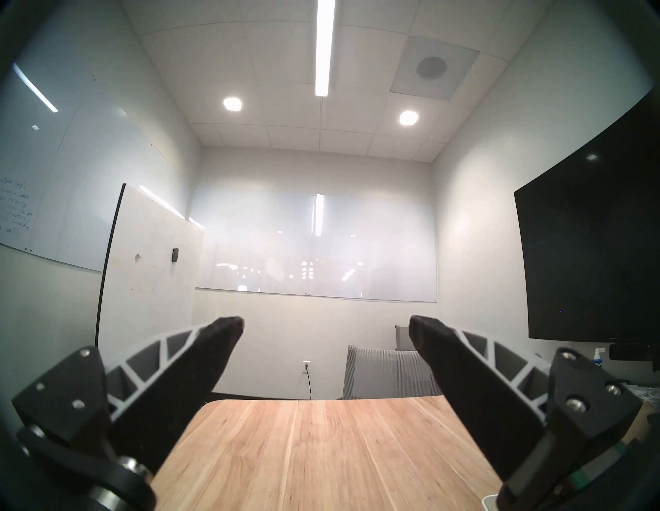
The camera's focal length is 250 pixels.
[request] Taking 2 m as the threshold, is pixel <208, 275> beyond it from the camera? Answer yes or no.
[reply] Yes
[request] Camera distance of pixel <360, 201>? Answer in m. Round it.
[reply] 3.0 m
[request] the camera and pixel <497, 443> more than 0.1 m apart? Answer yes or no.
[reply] No
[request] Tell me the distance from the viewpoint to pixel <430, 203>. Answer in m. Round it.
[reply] 3.1 m
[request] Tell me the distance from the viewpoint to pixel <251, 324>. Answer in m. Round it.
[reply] 2.6 m
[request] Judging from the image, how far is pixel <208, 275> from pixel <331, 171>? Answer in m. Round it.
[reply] 1.9 m
